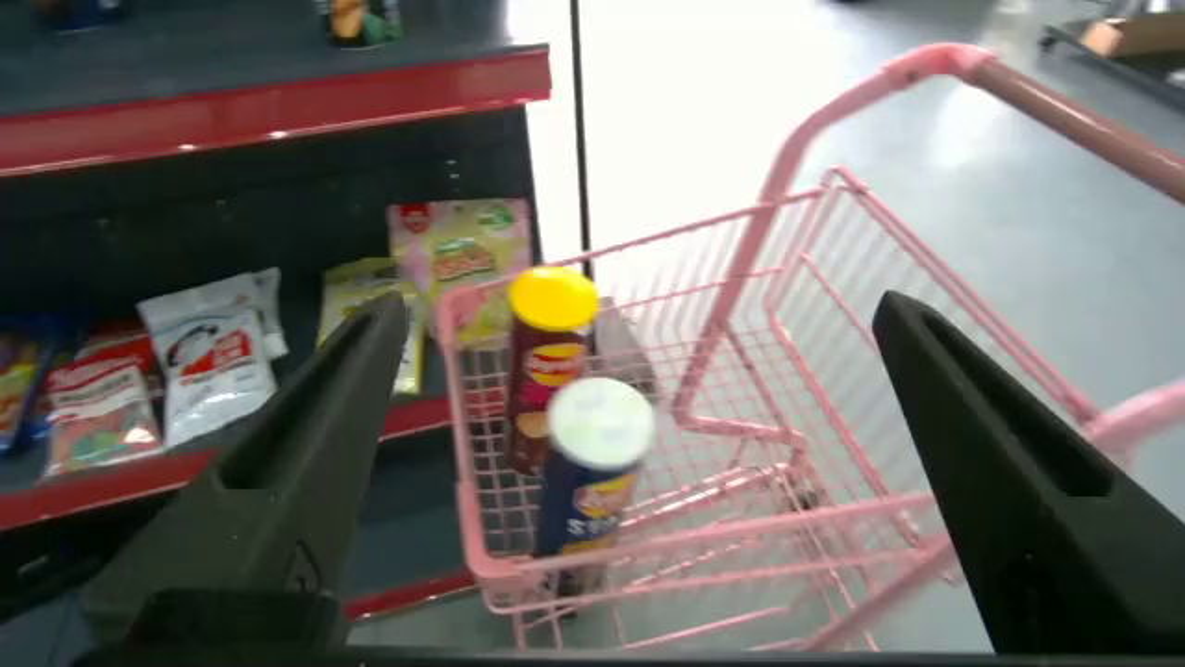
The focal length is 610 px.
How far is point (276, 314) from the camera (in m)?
0.85
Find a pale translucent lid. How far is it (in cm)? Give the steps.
Location: (598, 410)
Edge pixels: (548, 424), (654, 424)
Apparent size = 654 − 548 = 106 px
Actual size ≈ 6.4 cm
Distance from the camera = focal length × actual size ÷ apparent size = 610 × 6.4 ÷ 106 = 36.8 cm
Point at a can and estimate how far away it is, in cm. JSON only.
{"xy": [552, 293], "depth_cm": 45.0}
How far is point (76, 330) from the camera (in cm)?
84.5
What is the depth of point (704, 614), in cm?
102.3
